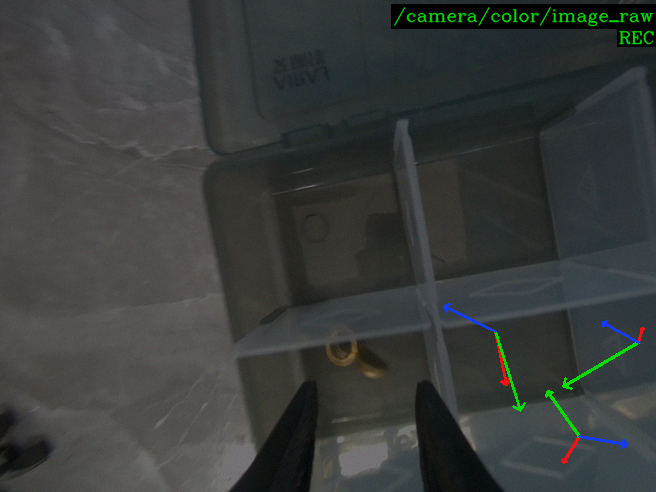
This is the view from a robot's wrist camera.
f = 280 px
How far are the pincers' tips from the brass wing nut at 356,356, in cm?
5.2 centimeters

